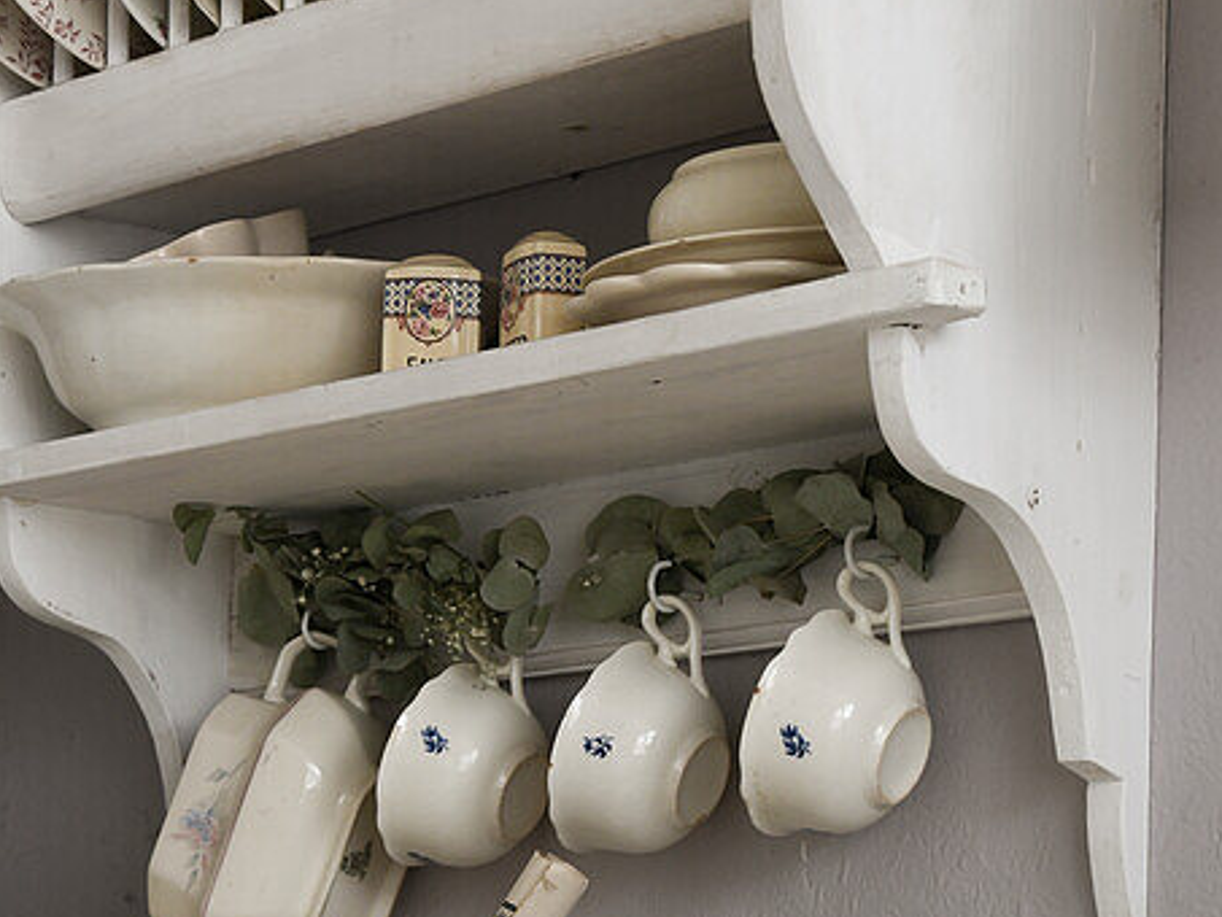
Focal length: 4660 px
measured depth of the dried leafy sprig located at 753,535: 228.7 cm
